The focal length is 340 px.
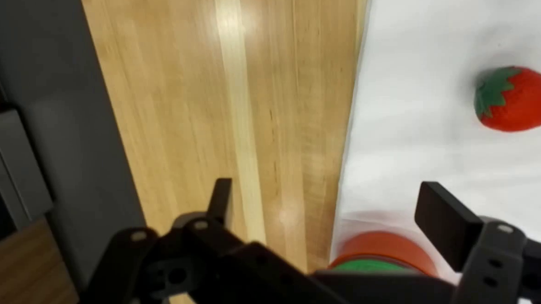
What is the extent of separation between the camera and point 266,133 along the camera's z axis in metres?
0.37

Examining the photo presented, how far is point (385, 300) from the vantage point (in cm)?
8.5

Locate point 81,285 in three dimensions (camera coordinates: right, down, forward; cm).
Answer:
(-158.7, 112.3, 280.4)

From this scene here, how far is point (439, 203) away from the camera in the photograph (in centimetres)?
14.2

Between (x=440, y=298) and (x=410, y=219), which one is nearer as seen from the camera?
(x=440, y=298)

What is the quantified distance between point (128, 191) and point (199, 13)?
1.90 metres

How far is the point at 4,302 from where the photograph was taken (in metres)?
2.22

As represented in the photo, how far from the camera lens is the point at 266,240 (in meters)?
0.43

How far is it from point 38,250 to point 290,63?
9.207ft

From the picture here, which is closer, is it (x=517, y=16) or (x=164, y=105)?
(x=517, y=16)

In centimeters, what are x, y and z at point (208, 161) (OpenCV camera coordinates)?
(-7.6, 1.2, 41.5)

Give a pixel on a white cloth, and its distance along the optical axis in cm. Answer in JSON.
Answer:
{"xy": [421, 142], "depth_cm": 30.1}

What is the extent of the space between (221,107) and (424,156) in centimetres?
21.1

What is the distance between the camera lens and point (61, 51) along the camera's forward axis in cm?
175.6

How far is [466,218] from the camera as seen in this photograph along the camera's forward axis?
12.6 cm

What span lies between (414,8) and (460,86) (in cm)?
7.1

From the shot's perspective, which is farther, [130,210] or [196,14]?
[130,210]

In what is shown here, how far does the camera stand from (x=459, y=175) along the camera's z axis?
0.982 ft

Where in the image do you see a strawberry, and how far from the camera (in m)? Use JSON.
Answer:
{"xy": [518, 101], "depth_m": 0.229}
